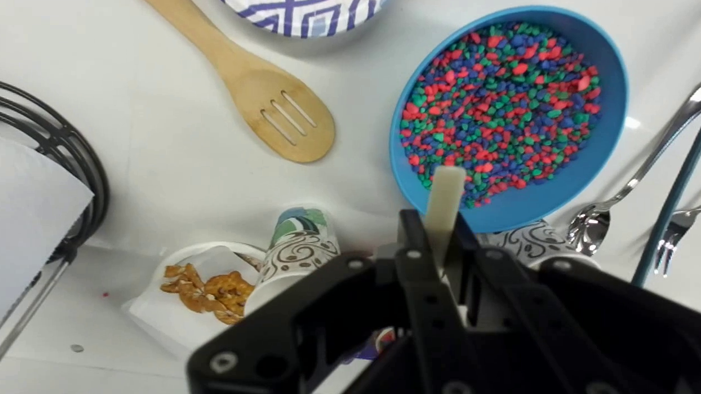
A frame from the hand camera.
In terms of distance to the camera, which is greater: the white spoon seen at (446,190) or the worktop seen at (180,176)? The worktop
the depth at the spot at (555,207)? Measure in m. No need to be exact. 0.34 metres
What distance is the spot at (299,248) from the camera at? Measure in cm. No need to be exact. 32 centimetres
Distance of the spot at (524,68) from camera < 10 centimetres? No
